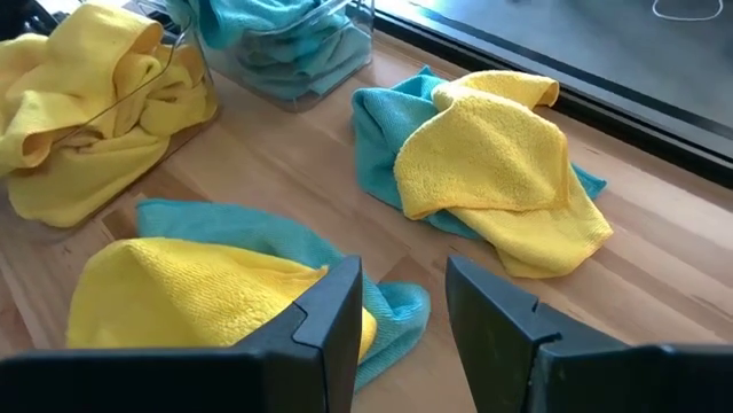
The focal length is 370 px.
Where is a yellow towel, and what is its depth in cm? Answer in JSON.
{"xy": [482, 165], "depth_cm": 29.9}
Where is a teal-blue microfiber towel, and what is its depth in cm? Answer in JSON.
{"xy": [225, 224], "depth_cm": 31.4}
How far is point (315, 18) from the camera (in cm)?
38.7
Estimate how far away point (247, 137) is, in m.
0.415
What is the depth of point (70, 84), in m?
0.322
